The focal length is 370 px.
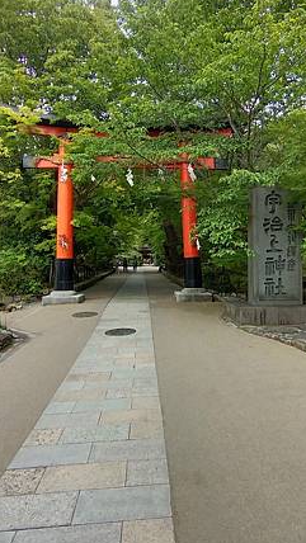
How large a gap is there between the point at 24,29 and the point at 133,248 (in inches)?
1183

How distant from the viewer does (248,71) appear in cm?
749

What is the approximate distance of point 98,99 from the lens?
11.0 m

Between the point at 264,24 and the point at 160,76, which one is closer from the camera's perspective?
the point at 264,24

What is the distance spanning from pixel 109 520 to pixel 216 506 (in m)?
0.68

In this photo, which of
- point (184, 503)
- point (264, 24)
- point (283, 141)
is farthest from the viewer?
point (283, 141)

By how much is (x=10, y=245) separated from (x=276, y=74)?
1127 cm

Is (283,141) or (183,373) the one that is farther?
(283,141)

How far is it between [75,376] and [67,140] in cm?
894

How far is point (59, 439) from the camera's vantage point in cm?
339

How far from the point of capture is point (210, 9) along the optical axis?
11.0m

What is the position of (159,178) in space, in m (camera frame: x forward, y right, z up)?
(10.81, 0.20, 2.77)

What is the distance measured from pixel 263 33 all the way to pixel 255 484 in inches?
304

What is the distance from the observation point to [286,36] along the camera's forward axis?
700 centimetres

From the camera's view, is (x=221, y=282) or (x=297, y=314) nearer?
(x=297, y=314)

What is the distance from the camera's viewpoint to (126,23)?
915cm

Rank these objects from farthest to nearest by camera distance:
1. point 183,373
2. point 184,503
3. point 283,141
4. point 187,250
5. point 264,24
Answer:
point 187,250, point 283,141, point 264,24, point 183,373, point 184,503

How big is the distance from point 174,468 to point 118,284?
705 inches

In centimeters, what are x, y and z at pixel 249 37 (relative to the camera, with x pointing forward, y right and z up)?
(707, 192, 464)

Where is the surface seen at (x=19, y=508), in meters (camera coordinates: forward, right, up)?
(2.45, -0.86, -1.53)

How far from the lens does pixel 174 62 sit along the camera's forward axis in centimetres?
896

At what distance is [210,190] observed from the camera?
31.1 ft

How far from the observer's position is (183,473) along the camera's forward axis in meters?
2.77
